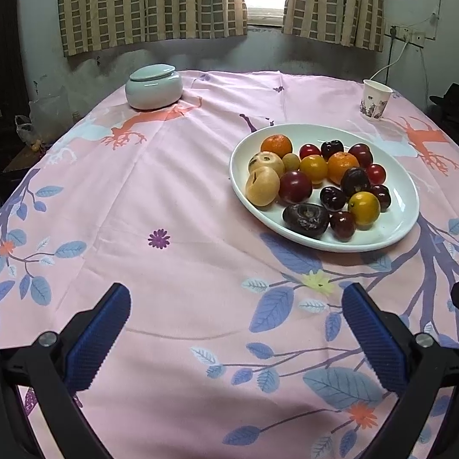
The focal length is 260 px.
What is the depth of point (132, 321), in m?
0.205
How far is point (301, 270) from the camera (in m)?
0.251
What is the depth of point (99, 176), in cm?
35.9
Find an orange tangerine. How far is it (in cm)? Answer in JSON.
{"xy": [277, 145], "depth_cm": 34.7}
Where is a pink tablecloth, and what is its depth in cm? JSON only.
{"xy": [159, 178], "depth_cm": 35.4}
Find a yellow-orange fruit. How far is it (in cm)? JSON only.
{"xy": [364, 207], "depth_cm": 26.1}
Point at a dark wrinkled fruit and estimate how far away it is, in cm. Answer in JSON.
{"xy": [305, 219], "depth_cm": 25.8}
